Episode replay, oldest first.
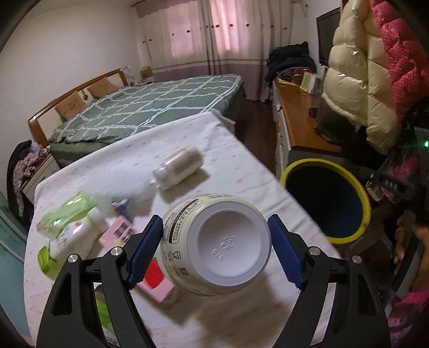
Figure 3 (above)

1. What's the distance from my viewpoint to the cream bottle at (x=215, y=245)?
8.9 centimeters
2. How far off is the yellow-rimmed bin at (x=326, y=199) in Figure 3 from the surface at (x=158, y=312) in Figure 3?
47.5 centimeters
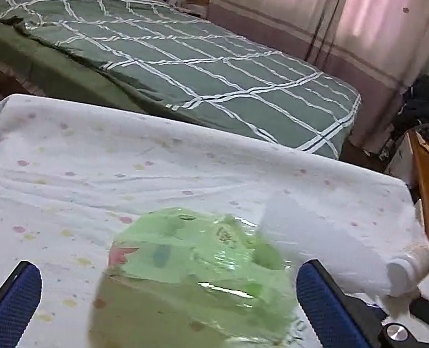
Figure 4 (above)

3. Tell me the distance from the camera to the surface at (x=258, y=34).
309.0 centimeters
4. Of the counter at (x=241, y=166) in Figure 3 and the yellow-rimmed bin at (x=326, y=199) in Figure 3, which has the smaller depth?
the counter
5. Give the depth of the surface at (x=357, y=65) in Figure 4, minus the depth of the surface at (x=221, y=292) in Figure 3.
264.3 centimeters
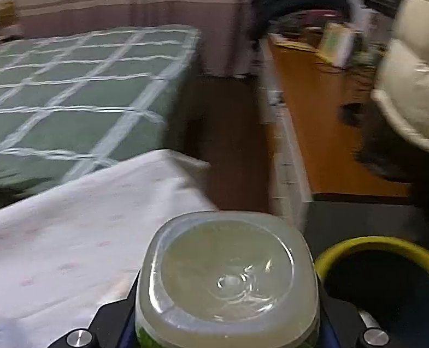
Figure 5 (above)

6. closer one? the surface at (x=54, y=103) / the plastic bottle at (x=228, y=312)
the plastic bottle at (x=228, y=312)
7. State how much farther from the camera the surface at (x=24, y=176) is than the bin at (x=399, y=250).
31.5 centimeters
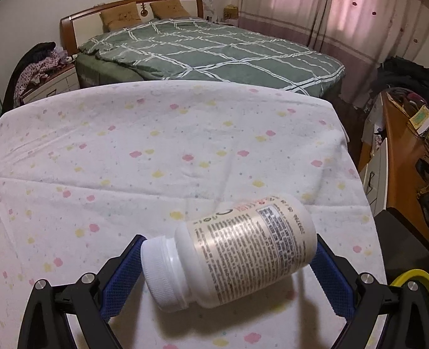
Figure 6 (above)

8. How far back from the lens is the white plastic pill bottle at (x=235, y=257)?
7.3 centimeters
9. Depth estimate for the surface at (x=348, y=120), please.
183.0 centimeters
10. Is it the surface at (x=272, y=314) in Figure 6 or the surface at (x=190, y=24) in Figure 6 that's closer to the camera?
the surface at (x=272, y=314) in Figure 6
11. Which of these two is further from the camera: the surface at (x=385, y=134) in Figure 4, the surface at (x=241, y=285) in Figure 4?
the surface at (x=385, y=134) in Figure 4
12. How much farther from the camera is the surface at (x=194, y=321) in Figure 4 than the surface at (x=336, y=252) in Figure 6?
9.5 centimeters
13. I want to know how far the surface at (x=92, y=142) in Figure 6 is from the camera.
17.6 centimeters
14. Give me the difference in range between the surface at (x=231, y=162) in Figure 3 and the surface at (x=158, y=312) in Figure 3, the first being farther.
17.9 centimeters
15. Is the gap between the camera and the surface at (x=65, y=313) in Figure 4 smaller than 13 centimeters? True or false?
false
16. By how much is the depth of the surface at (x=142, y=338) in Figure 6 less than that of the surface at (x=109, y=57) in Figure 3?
188.2 centimeters
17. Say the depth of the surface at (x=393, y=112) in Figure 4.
262.1 centimeters
